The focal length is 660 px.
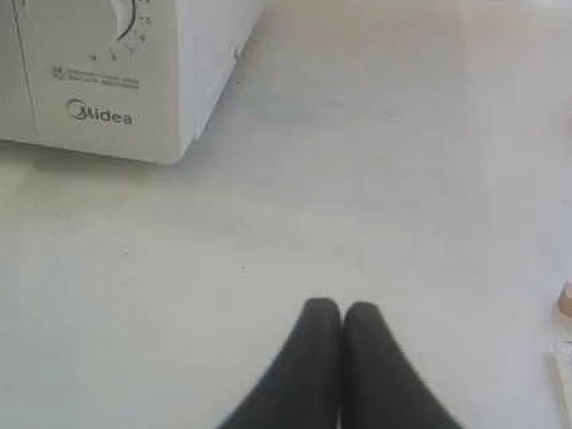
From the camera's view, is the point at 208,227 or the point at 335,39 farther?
the point at 335,39

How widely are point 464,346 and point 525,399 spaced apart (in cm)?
3.6

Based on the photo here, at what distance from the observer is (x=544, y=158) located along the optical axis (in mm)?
439

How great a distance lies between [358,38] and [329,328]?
1.675ft

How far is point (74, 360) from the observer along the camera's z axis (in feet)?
1.00

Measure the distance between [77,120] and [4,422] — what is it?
0.16m

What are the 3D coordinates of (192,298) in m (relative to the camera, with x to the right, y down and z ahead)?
(-0.045, 0.041, 0.334)

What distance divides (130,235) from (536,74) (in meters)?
0.36

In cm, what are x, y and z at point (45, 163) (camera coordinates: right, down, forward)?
(-14.4, -3.1, 41.5)

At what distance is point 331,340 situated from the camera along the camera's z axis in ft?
0.33

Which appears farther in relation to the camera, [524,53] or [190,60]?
[524,53]

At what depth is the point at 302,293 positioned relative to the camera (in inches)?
13.31

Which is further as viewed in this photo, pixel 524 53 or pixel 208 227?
pixel 524 53

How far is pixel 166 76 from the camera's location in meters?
0.35

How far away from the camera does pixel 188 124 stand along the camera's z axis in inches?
15.46

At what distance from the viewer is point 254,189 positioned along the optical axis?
0.41 m

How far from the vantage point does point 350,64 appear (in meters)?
0.54

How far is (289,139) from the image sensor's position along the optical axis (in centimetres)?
44.8

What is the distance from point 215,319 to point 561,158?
10.40 inches

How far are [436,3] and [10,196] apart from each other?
1.481 feet

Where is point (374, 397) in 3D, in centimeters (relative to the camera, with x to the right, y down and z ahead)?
(1.1, 2.3, 8.5)
